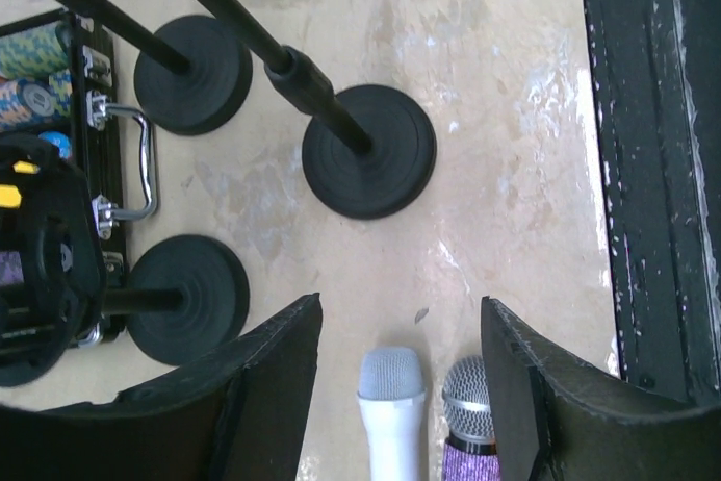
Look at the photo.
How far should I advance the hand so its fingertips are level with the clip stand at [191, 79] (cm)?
about 27.7 cm
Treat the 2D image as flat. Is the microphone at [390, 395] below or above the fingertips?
below
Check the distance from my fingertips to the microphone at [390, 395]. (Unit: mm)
about 168 mm
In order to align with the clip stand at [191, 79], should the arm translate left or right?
left
